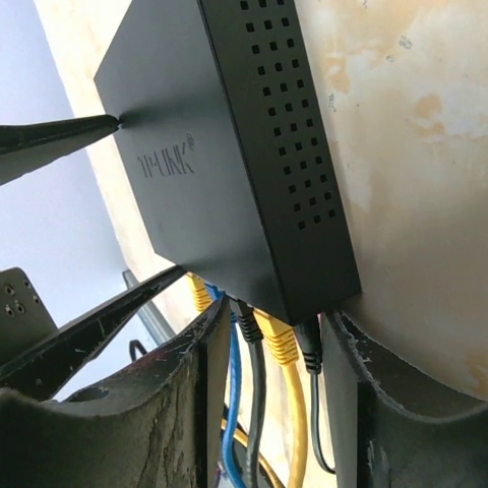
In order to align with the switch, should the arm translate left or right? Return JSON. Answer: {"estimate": "left"}
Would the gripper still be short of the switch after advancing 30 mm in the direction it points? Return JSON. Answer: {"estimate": false}
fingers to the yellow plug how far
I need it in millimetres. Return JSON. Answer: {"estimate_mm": 27}
